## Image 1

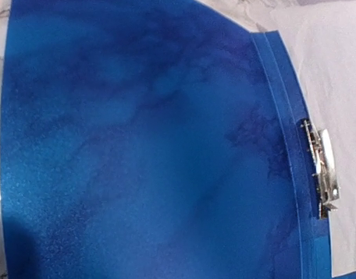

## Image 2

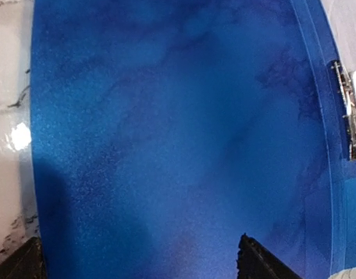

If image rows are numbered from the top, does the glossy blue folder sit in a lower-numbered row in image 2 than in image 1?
yes
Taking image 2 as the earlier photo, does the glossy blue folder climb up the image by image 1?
no
